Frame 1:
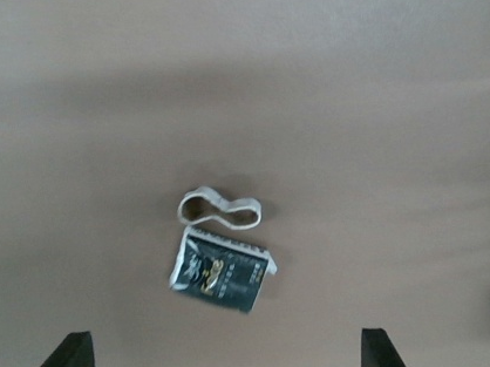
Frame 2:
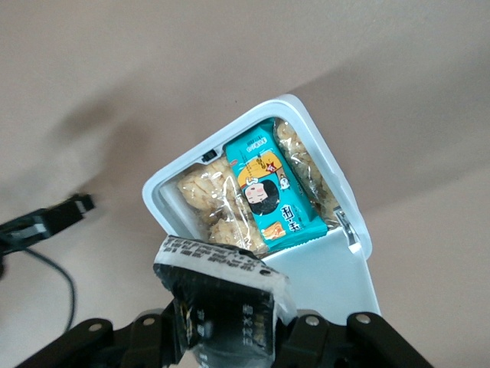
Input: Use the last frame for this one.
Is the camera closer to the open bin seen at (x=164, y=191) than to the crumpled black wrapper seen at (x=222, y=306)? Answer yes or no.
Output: No
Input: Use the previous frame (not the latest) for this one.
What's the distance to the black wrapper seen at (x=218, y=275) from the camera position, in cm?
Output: 37.9cm
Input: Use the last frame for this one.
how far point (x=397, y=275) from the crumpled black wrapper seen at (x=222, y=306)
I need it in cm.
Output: 33.5cm
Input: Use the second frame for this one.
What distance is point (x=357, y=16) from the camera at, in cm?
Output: 27.8cm
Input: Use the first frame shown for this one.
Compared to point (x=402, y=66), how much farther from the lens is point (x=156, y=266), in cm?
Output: 6.7cm
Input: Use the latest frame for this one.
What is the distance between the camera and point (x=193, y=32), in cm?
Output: 31.5cm
